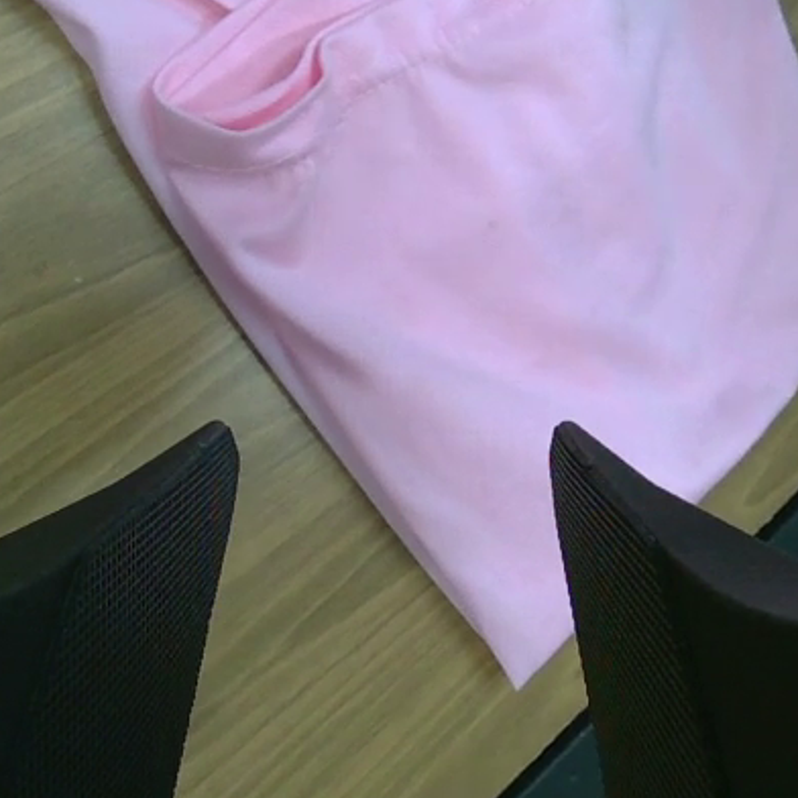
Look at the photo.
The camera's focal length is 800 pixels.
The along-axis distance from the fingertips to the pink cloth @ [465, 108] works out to 0.120 m.
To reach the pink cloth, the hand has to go right.
